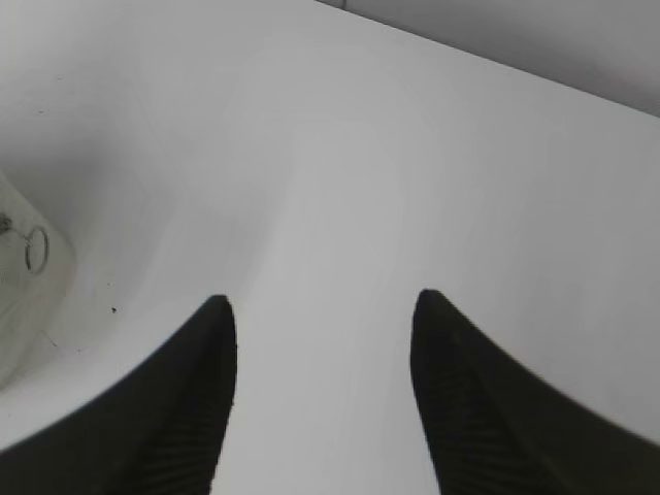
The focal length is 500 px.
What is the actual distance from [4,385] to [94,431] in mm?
366

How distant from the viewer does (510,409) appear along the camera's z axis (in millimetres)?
73

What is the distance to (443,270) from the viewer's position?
0.437 meters

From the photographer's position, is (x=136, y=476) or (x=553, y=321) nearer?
(x=136, y=476)

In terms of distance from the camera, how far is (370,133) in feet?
1.560

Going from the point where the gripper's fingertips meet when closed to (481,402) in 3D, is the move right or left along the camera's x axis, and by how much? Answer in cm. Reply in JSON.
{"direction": "right", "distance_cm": 2.4}

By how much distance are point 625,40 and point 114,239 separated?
0.513 meters

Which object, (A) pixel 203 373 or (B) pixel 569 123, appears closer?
(A) pixel 203 373

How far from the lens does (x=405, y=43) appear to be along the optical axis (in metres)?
0.517

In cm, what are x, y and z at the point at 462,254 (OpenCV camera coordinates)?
(11.4, 2.2, 44.5)

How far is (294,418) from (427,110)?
0.304 metres

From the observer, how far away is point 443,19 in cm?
55.4

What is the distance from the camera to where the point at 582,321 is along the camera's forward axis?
43.6cm

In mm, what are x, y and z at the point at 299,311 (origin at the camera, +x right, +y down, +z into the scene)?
(-27, 68, 410)

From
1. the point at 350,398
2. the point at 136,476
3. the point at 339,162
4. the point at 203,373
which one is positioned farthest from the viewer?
the point at 339,162

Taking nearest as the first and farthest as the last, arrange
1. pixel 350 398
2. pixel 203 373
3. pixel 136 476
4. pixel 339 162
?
pixel 136 476 → pixel 203 373 → pixel 350 398 → pixel 339 162

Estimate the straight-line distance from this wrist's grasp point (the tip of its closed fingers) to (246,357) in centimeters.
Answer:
28.9

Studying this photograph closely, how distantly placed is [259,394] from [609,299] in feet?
1.021

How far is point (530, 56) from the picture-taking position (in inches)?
21.99

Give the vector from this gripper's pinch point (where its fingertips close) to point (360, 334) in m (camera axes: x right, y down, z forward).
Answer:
(0.024, 0.060, 0.288)

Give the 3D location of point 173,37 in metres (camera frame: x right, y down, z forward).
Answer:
(-0.151, -0.182, 0.484)

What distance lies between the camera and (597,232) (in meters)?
0.468

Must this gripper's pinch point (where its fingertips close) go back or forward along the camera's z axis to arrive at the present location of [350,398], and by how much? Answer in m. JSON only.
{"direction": "forward", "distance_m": 0.271}

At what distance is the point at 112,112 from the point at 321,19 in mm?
223

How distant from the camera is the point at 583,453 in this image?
0.062 m

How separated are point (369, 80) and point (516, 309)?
25.3 cm

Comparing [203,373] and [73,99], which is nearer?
[203,373]
